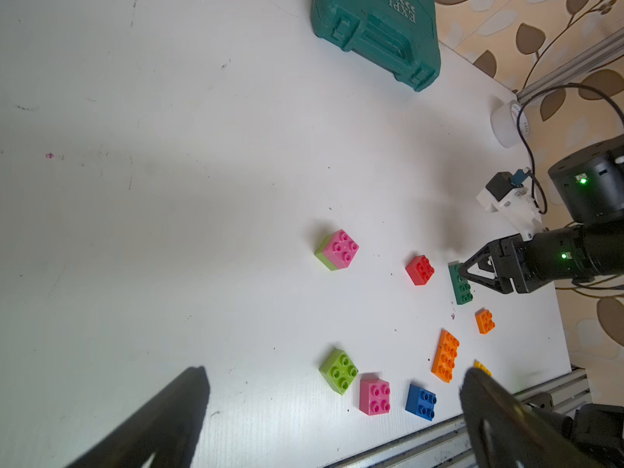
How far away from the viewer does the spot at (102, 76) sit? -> About 0.268 m from the camera.
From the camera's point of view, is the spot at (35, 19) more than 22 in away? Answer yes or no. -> No.
